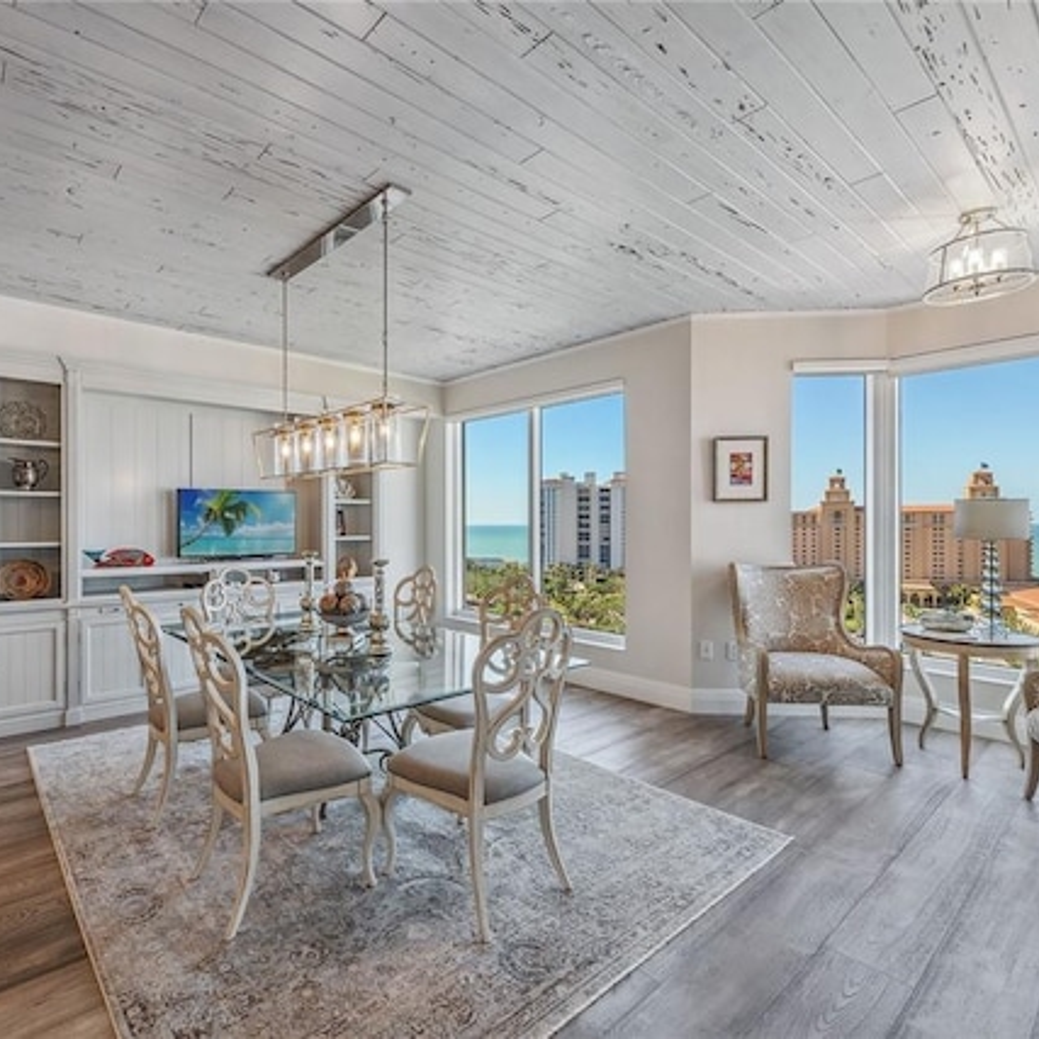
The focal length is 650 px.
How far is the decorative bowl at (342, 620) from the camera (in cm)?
322.3
